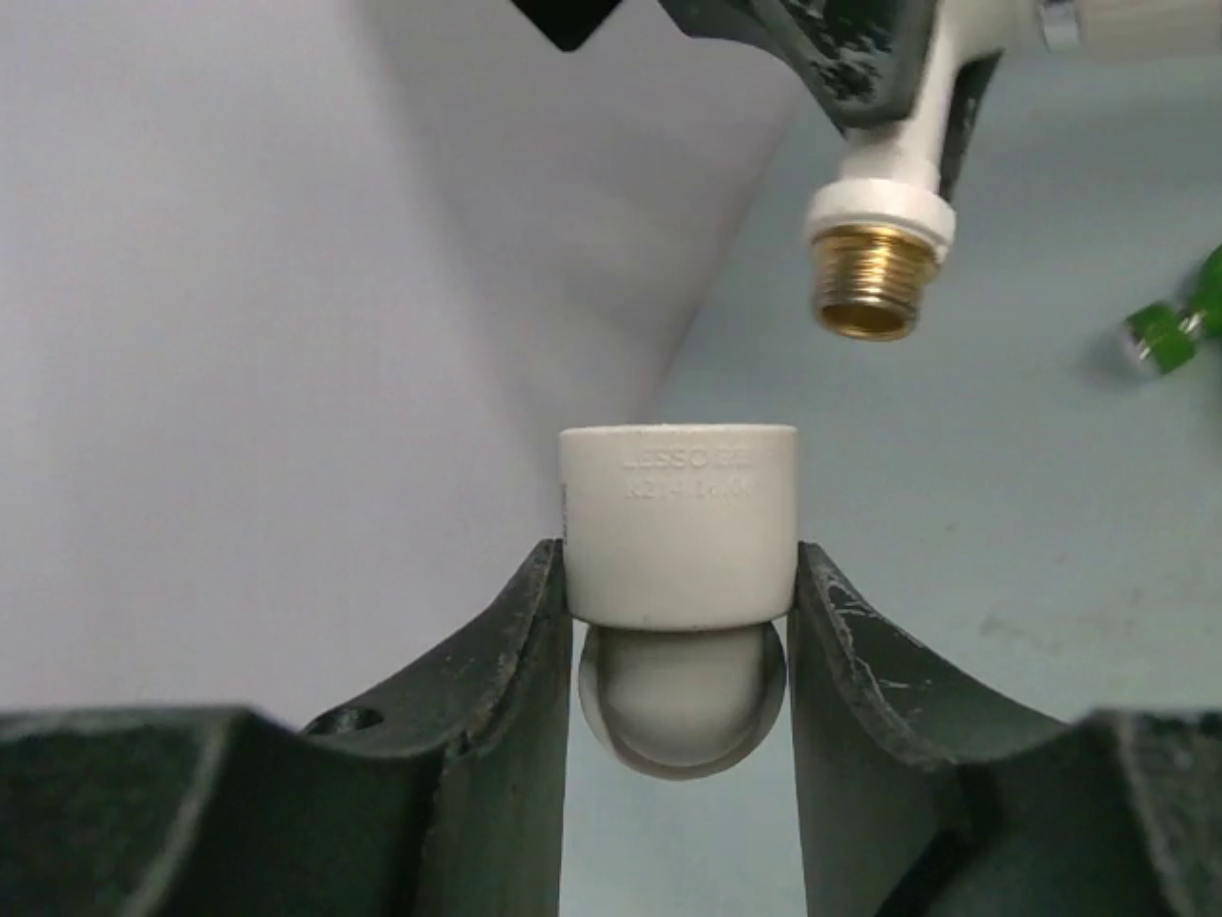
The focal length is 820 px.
> What would a ruler say the short white elbow pipe fitting at x=674, y=491 is, lengthwise, in centimeters? Digits only.
5.4
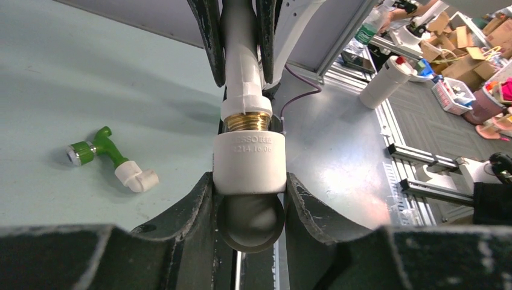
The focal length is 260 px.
> What would a ruler say the white fitting at x=137, y=179 is, lengthwise, in centimeters? Digits only.
6.8
